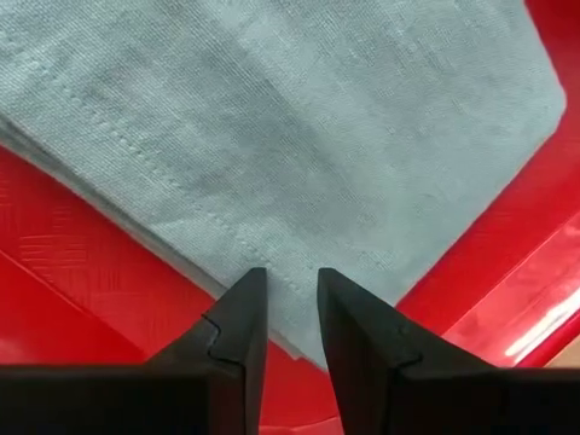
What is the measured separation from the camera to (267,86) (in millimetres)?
94

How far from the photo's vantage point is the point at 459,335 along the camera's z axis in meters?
0.14

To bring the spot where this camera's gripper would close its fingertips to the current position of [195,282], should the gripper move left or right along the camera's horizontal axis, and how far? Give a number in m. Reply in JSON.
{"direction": "left", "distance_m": 0.028}

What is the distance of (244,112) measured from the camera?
0.10 m

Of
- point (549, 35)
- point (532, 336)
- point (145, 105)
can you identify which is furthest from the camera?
point (532, 336)

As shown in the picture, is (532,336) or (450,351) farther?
(532,336)

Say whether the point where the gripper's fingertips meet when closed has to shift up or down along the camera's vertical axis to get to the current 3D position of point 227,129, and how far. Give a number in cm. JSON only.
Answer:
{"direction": "up", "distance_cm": 4.1}

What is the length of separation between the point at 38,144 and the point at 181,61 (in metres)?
0.04

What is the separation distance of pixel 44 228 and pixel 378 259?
3.64 inches

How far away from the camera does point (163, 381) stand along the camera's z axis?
0.111 ft

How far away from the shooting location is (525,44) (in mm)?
114

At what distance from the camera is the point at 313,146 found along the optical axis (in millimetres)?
104

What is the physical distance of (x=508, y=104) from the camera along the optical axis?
0.12 m

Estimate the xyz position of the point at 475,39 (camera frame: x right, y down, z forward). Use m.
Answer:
(0.049, -0.048, 0.108)

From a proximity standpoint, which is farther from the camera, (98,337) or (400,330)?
(98,337)

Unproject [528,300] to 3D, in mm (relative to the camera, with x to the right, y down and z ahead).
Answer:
(83, 29, 142)

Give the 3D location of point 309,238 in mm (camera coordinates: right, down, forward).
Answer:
(5, 6, 112)

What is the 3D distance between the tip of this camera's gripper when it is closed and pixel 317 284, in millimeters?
9

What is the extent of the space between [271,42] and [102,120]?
1.67 inches

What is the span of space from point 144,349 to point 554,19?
151 mm

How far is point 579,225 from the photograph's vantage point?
14.7 centimetres

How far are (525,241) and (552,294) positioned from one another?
0.066ft

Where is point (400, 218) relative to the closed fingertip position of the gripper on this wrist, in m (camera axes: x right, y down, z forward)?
(0.031, -0.020, 0.010)

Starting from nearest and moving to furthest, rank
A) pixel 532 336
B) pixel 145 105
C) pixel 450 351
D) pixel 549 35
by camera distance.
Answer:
pixel 450 351
pixel 145 105
pixel 549 35
pixel 532 336

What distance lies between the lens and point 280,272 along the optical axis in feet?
0.37

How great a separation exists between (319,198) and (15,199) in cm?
7.6

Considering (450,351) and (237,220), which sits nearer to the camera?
(450,351)
